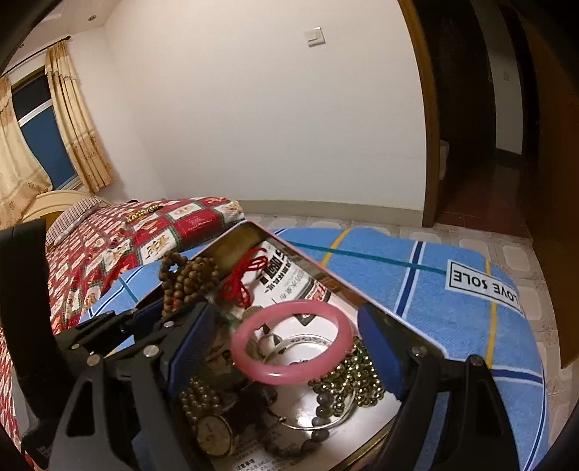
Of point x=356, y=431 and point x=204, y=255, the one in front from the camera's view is point x=356, y=431.
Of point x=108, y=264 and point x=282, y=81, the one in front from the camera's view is point x=108, y=264.
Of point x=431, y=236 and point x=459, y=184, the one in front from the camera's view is point x=431, y=236.
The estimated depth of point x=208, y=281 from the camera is 18.8 centimeters.
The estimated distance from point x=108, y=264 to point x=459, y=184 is 205.5 centimeters.
